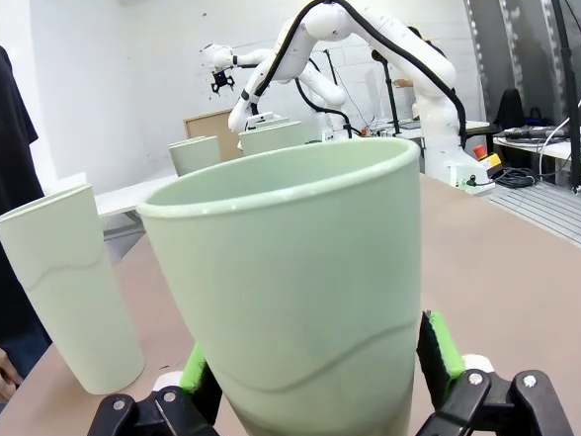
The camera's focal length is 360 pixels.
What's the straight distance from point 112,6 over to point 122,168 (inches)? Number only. 67.9
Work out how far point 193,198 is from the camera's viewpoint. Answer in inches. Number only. 4.8
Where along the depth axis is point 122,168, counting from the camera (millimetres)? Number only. 2659
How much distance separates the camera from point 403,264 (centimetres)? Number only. 7.6
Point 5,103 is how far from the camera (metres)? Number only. 0.512
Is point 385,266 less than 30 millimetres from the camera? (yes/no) no
